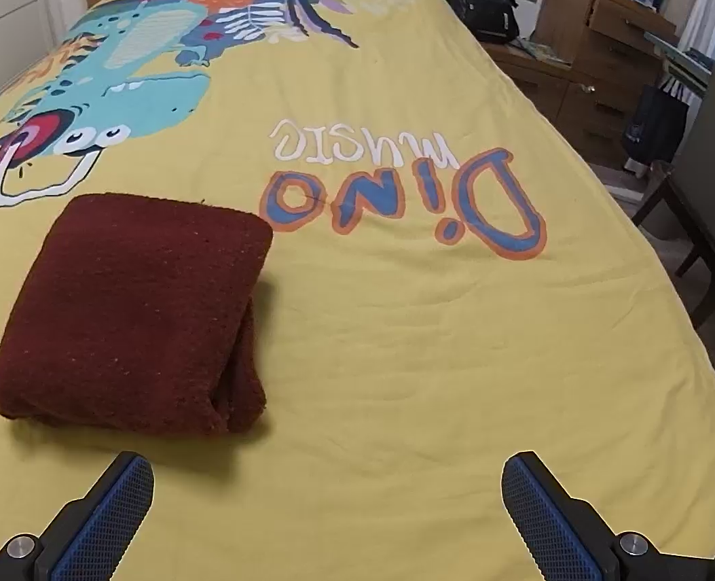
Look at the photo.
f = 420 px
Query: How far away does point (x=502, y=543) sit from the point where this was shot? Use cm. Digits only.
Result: 27.0
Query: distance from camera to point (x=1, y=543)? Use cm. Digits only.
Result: 21.1
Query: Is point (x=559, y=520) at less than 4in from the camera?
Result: Yes
